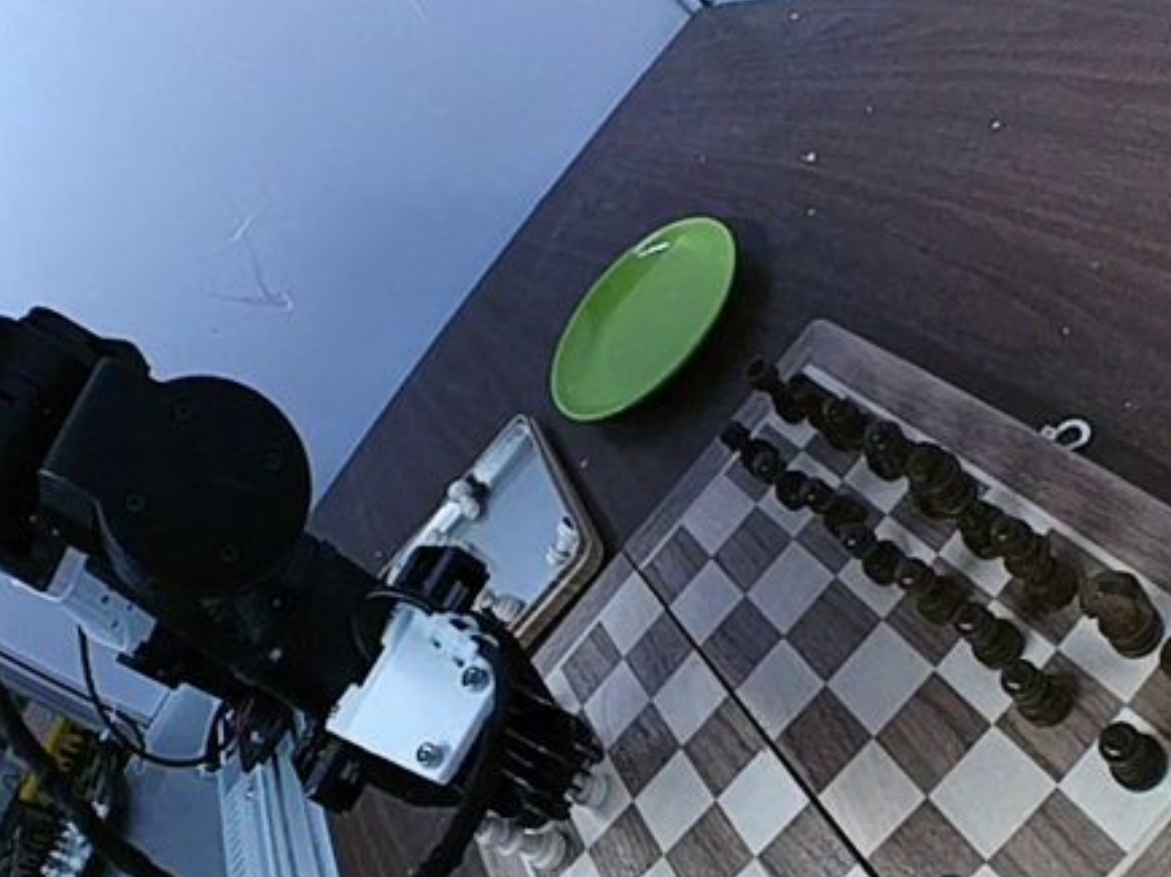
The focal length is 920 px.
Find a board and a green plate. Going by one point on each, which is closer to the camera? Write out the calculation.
Board: at (854, 695), depth ≈ 29.4 cm
Green plate: at (658, 302), depth ≈ 57.1 cm
Compare the depths: 29.4 < 57.1
Closer to the camera: board
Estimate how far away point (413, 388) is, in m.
0.833
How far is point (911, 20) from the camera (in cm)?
54.5
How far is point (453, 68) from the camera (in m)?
0.824
